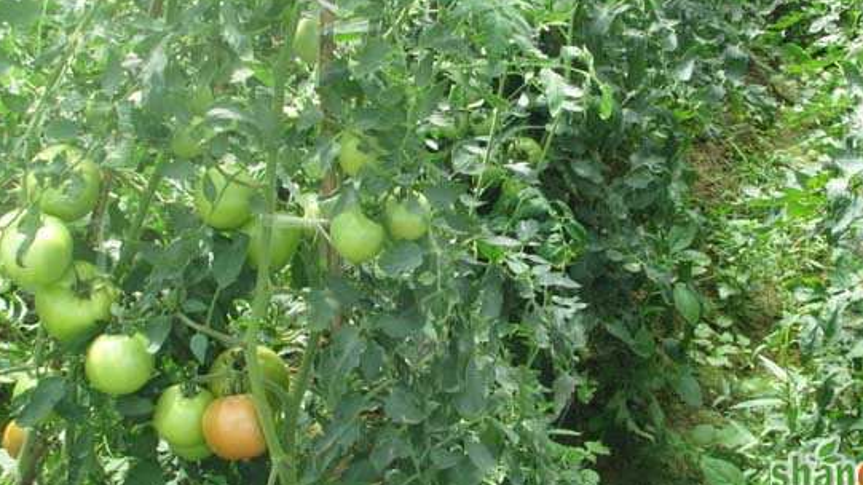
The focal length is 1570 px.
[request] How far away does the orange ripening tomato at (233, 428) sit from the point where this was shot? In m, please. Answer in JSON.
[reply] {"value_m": 1.477}
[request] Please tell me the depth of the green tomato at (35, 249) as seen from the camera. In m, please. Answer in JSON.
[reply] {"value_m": 1.432}
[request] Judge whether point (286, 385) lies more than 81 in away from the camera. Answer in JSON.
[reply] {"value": false}
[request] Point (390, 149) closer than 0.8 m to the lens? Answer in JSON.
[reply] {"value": false}
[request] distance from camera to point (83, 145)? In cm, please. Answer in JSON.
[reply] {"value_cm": 145.5}
